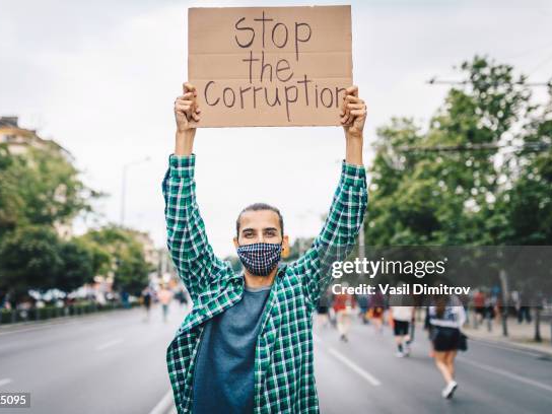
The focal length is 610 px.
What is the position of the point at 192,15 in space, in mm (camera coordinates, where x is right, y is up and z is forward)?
(-393, 897, 2850)

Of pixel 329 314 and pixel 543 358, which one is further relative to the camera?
pixel 329 314

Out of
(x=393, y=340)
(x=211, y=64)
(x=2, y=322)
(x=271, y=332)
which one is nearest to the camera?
(x=271, y=332)

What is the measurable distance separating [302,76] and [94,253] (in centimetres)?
4218

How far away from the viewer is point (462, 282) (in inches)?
389

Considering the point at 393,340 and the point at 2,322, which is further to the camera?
the point at 2,322

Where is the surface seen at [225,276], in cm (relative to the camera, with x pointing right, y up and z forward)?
(-21, -28, 248)

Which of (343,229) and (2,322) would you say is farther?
(2,322)

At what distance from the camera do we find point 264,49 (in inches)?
116

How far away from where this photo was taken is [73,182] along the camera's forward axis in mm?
42753

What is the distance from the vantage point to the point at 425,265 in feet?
15.7

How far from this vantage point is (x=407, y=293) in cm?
521

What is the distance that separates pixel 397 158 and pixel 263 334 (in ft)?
120

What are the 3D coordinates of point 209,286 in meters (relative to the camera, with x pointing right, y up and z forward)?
(-0.27, -0.33, 2.49)

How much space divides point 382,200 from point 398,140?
3872mm

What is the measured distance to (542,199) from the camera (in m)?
15.9

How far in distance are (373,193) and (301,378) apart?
1518 inches

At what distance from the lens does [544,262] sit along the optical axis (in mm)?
18131

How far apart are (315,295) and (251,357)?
0.45 meters

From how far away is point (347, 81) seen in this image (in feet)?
9.59

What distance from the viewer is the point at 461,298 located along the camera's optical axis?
10.2 m

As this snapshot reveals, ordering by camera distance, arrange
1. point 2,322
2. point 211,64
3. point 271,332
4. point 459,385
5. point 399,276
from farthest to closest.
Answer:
1. point 2,322
2. point 459,385
3. point 399,276
4. point 211,64
5. point 271,332

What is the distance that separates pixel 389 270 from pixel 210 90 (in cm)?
287
